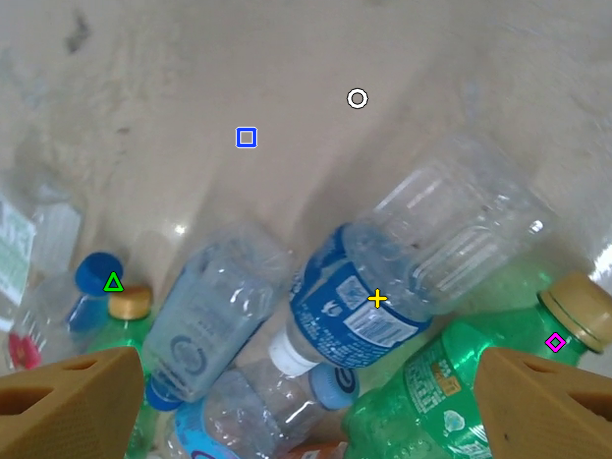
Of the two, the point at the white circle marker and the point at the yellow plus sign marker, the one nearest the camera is the point at the yellow plus sign marker.
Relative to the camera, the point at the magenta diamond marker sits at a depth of 0.162 meters.
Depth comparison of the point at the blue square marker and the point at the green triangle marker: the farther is the point at the green triangle marker.
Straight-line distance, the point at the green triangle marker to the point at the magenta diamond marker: 0.282 meters.
